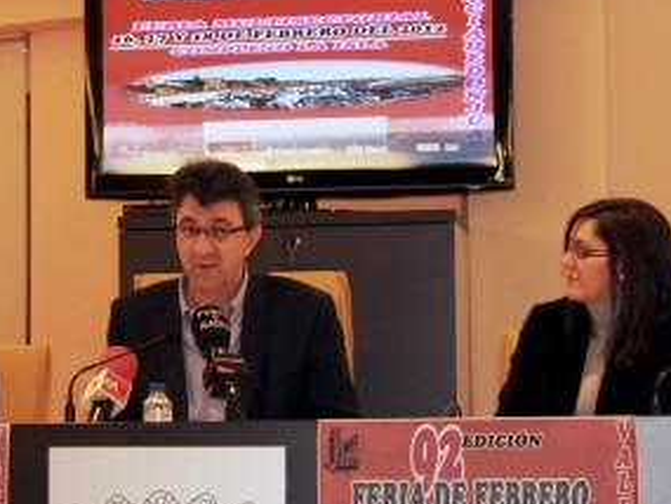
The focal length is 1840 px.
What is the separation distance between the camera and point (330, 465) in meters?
2.36

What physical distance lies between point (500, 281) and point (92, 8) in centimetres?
157

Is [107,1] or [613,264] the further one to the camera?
[107,1]

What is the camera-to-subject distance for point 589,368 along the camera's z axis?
3.65m

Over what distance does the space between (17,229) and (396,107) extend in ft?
6.00

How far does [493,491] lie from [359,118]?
338 centimetres

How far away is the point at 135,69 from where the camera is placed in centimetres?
571

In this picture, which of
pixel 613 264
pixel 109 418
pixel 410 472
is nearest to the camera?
pixel 410 472

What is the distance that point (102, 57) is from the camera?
5.73 metres

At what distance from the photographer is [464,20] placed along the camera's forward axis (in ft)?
18.3

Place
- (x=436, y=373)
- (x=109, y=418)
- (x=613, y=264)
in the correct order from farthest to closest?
(x=436, y=373)
(x=613, y=264)
(x=109, y=418)

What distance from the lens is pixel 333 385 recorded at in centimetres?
368

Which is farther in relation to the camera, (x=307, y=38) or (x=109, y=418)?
(x=307, y=38)

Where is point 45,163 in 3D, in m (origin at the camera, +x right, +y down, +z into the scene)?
(-1.06, -0.32, 6.73)

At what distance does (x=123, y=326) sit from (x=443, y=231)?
6.03 ft

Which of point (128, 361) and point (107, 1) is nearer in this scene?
point (128, 361)

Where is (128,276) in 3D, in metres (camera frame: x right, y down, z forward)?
(-0.61, 0.07, 5.40)

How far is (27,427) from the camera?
7.92ft

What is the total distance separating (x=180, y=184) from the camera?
3.71m

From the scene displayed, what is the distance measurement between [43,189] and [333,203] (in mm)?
1236

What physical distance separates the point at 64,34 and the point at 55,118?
31 cm

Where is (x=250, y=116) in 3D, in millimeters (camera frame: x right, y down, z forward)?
(-260, -415, 5668)

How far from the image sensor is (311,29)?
5.65 m
